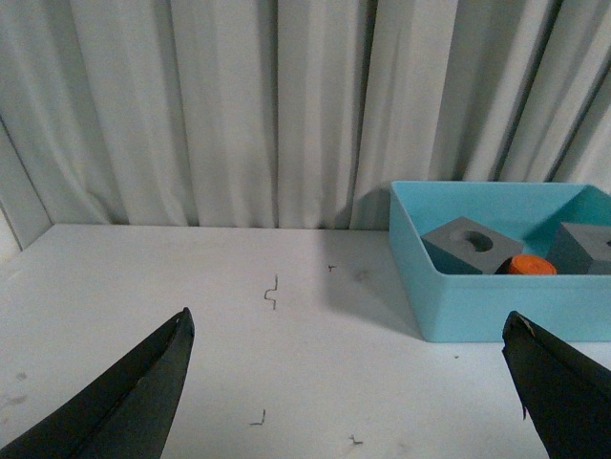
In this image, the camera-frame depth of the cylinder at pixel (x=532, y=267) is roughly 427 mm.
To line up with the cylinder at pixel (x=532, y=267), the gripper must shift right.
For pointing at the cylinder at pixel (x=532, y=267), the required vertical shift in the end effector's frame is down.
